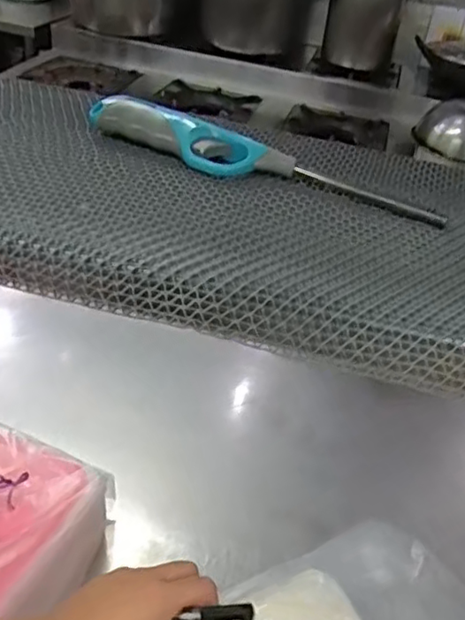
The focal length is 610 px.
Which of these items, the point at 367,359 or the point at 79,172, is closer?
the point at 367,359

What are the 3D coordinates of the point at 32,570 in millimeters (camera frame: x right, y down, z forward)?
(-179, 233, 546)

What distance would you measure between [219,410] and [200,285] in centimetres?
51.9

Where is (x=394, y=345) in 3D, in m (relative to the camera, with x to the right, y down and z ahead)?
(0.085, 0.019, 0.319)

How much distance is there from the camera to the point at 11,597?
53.0cm

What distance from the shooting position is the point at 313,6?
2.207 m

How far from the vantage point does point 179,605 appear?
0.470 metres

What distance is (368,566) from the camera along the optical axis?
1.940 feet

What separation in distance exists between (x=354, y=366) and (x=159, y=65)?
6.796ft

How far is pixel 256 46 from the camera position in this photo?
7.805 ft

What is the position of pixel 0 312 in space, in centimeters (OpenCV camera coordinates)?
(-35.5, 0.4, 94.8)

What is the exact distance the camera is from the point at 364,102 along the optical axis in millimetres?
2160

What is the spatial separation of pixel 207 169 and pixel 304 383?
0.509 meters

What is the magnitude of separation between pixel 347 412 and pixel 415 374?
0.575 meters

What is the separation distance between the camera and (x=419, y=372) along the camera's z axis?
1.028 ft

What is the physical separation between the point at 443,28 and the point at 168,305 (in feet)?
7.754

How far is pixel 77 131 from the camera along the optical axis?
0.488 m

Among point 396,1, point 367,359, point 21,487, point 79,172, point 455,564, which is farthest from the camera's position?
point 396,1

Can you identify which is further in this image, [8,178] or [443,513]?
[443,513]

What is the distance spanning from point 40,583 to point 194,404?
1.084 feet

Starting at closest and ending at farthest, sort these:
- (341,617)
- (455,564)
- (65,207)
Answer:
(65,207) < (341,617) < (455,564)

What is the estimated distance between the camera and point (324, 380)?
2.922 ft

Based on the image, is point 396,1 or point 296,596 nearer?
point 296,596
